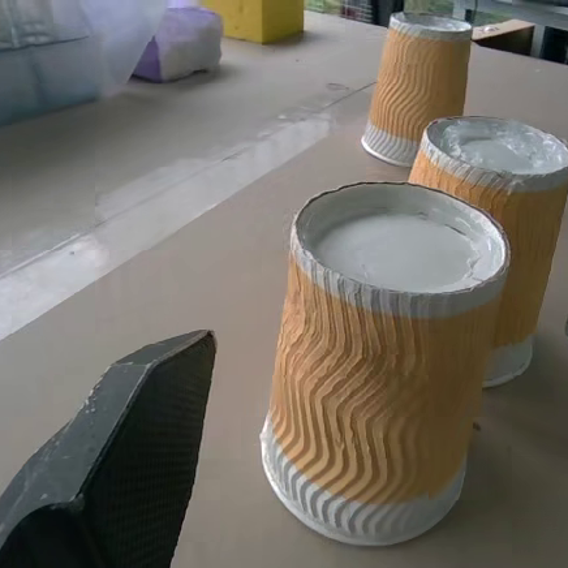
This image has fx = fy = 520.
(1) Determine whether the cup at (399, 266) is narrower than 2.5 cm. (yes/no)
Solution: no
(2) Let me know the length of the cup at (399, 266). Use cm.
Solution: 10.1 cm
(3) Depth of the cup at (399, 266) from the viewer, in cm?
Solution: 12.2 cm
